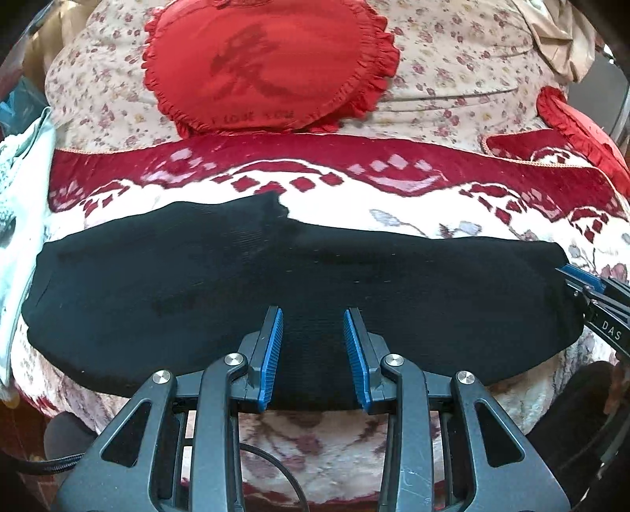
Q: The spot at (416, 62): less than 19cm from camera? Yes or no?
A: No.
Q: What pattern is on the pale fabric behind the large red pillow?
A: It has a small floral print in reddish and brownish tones.
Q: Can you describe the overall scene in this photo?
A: A black piece of clothing is spread out on a bed covered with patterned red and white bedding. Red frilled pillows and floral fabric lie behind it. Dark grey gripper jaws with blue pads reach in from the bottom, and part of another similar device shows at the right edge.
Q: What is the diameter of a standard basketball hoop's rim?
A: 18 inches (about 46 cm)
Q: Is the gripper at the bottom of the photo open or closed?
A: It is open.
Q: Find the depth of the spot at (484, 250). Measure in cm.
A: It's 16.7cm away.
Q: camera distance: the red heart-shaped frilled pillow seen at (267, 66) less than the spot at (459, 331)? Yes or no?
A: No.
